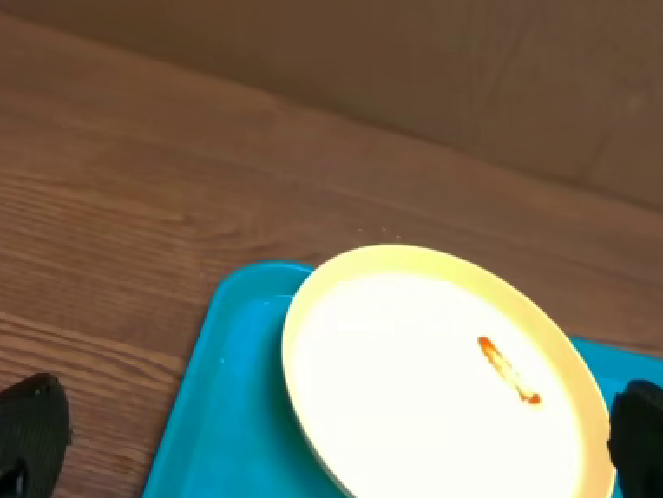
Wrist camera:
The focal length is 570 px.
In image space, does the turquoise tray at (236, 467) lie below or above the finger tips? below
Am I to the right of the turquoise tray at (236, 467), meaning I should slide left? yes
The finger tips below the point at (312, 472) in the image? no
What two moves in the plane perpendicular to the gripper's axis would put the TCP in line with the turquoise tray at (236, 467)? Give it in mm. left 46 millimetres, then down 144 millimetres
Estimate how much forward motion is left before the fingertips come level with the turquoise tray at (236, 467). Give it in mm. approximately 104 millimetres
